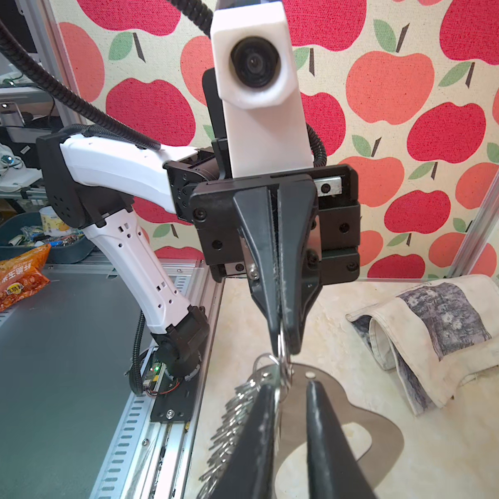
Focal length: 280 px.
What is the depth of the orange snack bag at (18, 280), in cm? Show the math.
Real size ≈ 10.0 cm
Opposite edges: (10, 259), (25, 297)
Size in the image = √((25 - 10)² + (297 - 259)²) = 41 px
Distance from the camera = focal length × real size / size in the image = 280 × 10.0 / 41 = 68.3 cm
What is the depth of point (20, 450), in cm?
45.5
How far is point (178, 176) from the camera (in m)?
0.260
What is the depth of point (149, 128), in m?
0.628
